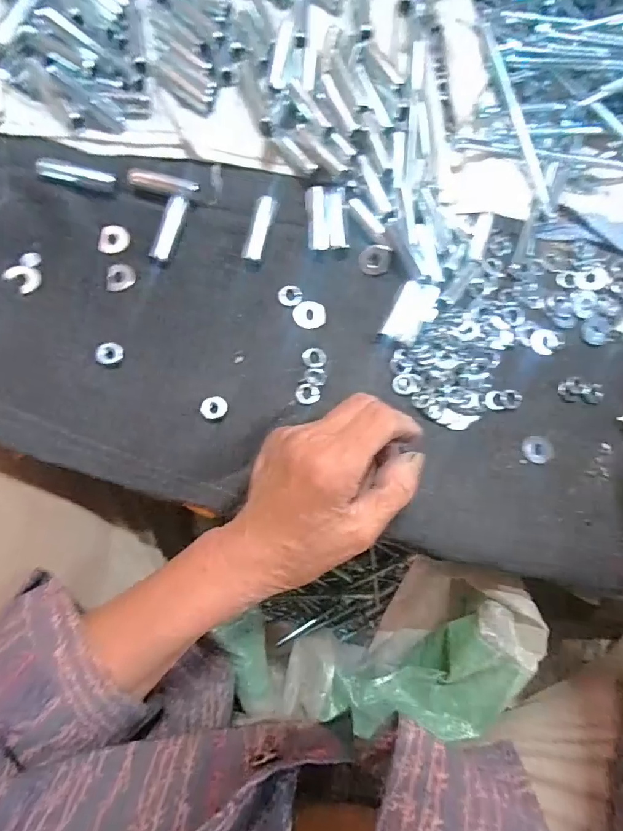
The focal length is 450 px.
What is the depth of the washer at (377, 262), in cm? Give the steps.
Endpoints: (358, 260), (391, 260)
Real size ≈ 2.2 cm
Apparent size = 391 - 358 = 33 px
Depth = focal length · real size / apparent size = 450 · 2.2 / 33 = 30.0 cm
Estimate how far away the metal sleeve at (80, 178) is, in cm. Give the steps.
Endpoints: (35, 166), (115, 186)
Real size ≈ 5.2 cm
Apparent size = √((115 - 35)² + (186 - 166)²) = 82 px
Depth = focal length · real size / apparent size = 450 · 5.2 / 82 = 28.5 cm
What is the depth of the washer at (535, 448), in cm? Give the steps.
Endpoints: (521, 450), (553, 450)
Real size ≈ 2.2 cm
Apparent size = 553 - 521 = 32 px
Depth = focal length · real size / apparent size = 450 · 2.2 / 32 = 30.9 cm
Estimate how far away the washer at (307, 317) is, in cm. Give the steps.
Endpoints: (292, 315), (326, 315)
Real size ≈ 2.2 cm
Apparent size = 326 - 292 = 34 px
Depth = focal length · real size / apparent size = 450 · 2.2 / 34 = 29.1 cm
